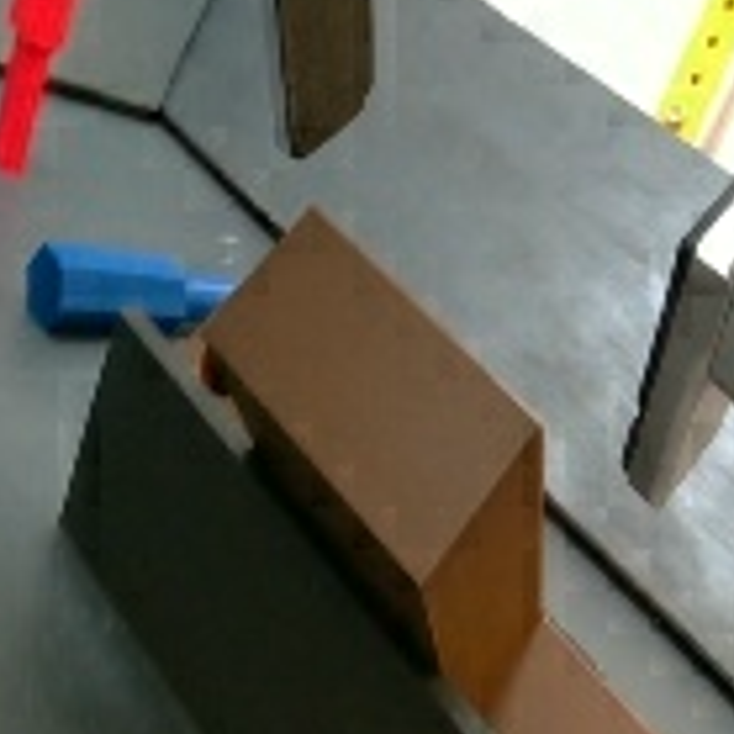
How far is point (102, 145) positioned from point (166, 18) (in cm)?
11.9

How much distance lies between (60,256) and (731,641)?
292 mm

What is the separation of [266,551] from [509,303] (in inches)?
11.24

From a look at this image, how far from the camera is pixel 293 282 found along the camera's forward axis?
160 millimetres

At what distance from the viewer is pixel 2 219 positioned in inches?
13.27

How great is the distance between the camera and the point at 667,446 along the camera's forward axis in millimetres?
115

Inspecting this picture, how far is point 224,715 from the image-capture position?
0.610 feet

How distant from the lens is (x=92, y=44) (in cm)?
50.0

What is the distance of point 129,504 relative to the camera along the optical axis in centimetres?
20.5

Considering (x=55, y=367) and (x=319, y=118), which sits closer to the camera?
(x=319, y=118)

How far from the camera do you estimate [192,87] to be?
1.801 ft

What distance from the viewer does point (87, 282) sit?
291 mm

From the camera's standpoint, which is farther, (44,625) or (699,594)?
(699,594)

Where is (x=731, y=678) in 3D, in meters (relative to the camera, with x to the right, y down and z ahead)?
(0.156, 0.100, 0.339)

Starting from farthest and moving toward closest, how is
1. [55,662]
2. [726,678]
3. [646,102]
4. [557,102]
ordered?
1. [646,102]
2. [557,102]
3. [726,678]
4. [55,662]

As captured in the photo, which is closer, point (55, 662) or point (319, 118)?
point (319, 118)

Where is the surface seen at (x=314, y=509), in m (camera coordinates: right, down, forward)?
(-0.010, 0.022, 0.168)

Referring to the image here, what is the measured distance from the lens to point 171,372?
0.643ft

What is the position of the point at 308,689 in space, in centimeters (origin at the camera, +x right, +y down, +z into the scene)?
(-1.2, 5.0, 17.1)

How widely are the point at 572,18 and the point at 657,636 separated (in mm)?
369

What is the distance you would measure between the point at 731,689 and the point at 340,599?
0.811ft

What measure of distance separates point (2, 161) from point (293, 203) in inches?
6.75

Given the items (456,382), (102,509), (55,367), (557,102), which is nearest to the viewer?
(456,382)
